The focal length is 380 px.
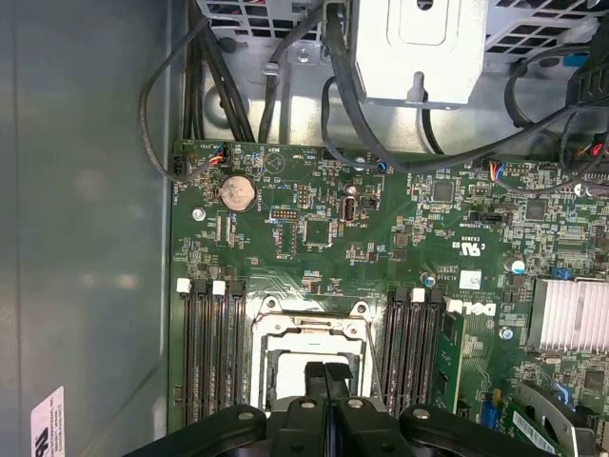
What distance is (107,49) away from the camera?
149mm

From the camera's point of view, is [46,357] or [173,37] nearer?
[46,357]

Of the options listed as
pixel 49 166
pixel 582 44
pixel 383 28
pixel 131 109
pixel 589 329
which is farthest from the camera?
pixel 589 329

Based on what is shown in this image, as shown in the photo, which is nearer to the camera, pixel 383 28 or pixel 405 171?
pixel 383 28

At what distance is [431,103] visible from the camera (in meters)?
0.145

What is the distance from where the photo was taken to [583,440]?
173 mm

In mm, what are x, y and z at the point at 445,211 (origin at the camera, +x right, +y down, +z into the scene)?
(87, -14, 230)

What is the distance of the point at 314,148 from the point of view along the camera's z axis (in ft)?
0.742

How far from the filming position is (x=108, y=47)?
0.494ft

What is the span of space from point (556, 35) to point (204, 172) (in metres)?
0.208

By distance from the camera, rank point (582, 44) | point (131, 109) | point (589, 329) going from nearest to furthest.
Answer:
point (131, 109), point (582, 44), point (589, 329)

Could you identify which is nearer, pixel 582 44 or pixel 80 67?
pixel 80 67

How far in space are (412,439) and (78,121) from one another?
0.151m

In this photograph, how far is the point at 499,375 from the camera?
0.241 m

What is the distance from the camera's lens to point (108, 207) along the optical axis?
158 millimetres

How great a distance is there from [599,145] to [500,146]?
64mm

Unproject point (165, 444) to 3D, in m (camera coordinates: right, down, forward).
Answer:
(-0.034, 0.051, 0.091)

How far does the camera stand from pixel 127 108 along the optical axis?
0.558 feet

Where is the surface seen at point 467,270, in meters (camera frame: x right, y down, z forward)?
(0.103, 0.023, 0.234)

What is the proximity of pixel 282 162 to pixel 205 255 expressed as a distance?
74 mm

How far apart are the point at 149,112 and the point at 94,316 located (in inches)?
4.11

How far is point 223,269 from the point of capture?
0.233m

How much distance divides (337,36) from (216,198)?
11.7 cm
